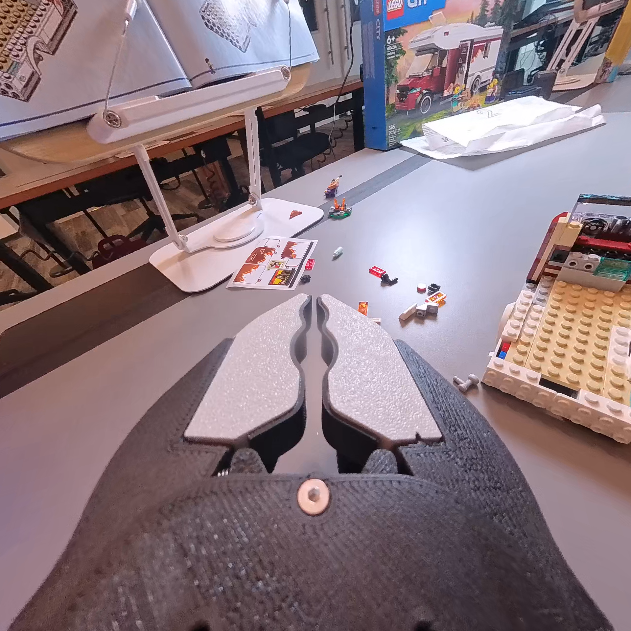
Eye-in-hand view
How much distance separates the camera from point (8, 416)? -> Its depth is about 219 millimeters.
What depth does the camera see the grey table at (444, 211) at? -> The grey table at (444, 211) sits about 331 millimeters away.
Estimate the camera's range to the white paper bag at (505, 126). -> Its depth is about 419 millimeters.
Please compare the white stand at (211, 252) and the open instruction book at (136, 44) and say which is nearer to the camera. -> That would be the open instruction book.
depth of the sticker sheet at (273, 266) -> 310 millimeters.
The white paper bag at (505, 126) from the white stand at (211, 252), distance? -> Close to 494 millimeters.
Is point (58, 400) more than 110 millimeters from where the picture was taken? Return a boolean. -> True
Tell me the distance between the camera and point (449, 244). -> Looks like 280 millimeters.
